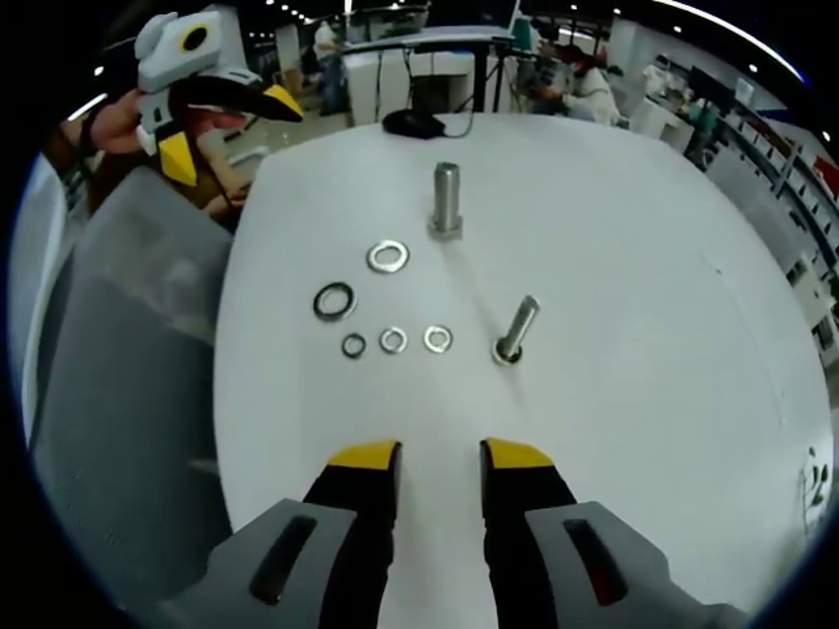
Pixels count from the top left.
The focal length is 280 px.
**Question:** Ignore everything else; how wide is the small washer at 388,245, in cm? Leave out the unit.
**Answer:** 3.5

